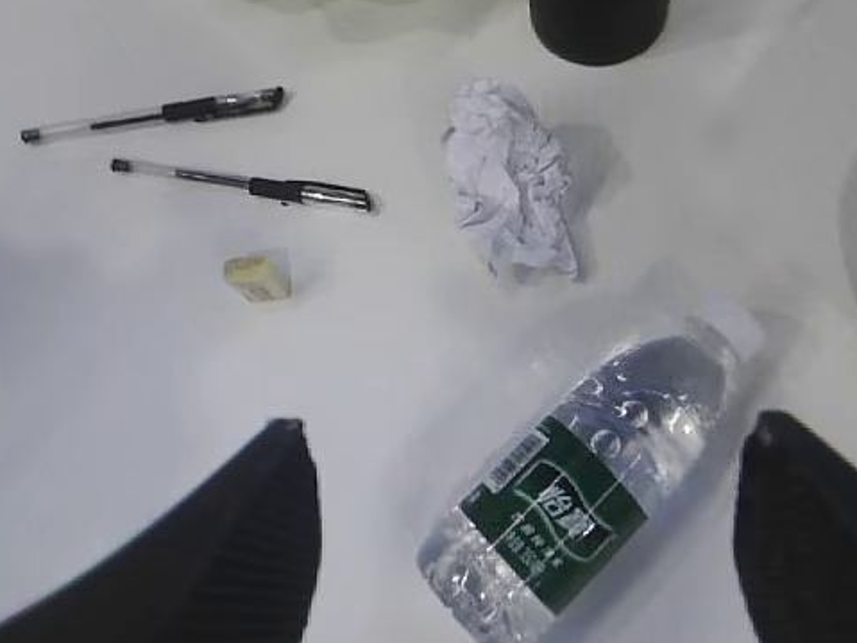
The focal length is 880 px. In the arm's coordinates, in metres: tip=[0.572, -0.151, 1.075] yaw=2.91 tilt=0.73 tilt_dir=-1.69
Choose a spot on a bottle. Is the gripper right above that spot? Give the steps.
Bottle: pixel (580, 495)
Spot straight below the gripper: (571, 495)
Error right in the image ≈ 0.004 m
Error up in the image ≈ 0.000 m
Image right, in the arm's axes = (cos(yaw), sin(yaw)) = (cos(2.91), sin(2.91)) = (-0.973, 0.230)
Image up, in the arm's axes = (-sin(yaw), cos(yaw)) = (-0.230, -0.973)
Move = error right × image right + error up × image up = 0.004 × (-0.973, 0.230) + 0.000 × (-0.230, -0.973) = (-0.004, 0.001) m
New position = tip + move = (0.572, -0.151) + (-0.004, 0.001) = (0.568, -0.150) m
Length of the move = √((-0.004)² + 0.001²) = 0.004 m
Lined up (within 0.02 m)? 0.004 < 0.02, so yes
